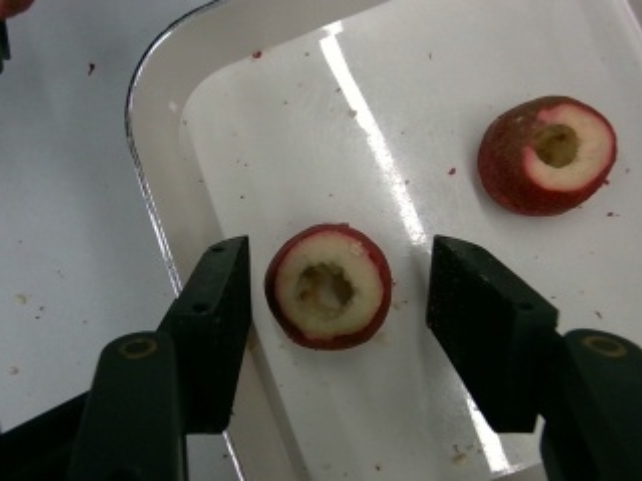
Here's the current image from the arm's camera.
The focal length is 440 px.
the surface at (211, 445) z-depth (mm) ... 121
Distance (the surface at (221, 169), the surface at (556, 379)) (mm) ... 97
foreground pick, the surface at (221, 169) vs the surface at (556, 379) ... surface at (556, 379)
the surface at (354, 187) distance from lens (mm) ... 123
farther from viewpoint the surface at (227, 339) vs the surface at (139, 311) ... surface at (139, 311)
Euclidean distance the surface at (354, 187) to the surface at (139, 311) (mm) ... 72
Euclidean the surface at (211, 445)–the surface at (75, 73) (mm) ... 121
